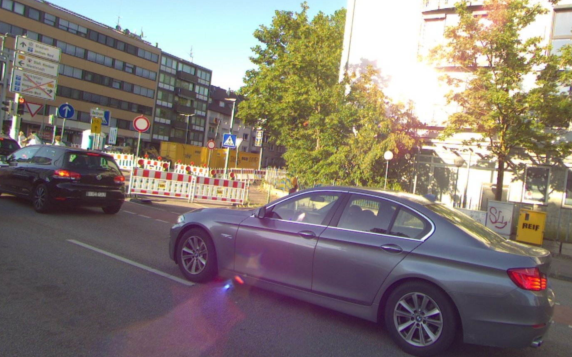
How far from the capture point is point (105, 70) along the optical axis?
63859 mm

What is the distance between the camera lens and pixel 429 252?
3715mm

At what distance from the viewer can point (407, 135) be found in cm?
1867

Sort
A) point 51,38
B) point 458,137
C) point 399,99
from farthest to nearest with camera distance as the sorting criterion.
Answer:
point 51,38 → point 399,99 → point 458,137

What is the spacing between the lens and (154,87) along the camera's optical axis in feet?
233

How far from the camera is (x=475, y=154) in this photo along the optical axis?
59.1 ft

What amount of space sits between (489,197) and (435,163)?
390 cm

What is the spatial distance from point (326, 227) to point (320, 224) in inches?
14.4

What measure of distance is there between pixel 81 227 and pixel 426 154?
15633mm

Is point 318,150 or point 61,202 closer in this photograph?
point 61,202

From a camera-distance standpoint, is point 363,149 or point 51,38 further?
point 51,38

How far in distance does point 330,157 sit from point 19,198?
12.6m

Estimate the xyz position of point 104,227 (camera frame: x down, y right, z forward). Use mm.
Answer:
(956, -3641, 8803)

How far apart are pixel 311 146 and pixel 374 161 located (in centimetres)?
568

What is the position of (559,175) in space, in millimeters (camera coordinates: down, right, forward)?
(-130, 11569, 16245)

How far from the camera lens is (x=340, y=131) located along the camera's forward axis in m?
19.2

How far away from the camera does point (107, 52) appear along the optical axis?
63789 millimetres

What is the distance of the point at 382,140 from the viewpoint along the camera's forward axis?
16503mm

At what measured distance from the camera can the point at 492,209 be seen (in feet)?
41.4

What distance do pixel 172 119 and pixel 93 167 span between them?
221 ft

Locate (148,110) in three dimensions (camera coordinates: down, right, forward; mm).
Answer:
(-10940, -22298, 70993)

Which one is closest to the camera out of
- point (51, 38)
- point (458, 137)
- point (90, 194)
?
point (90, 194)

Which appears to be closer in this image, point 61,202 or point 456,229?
point 456,229
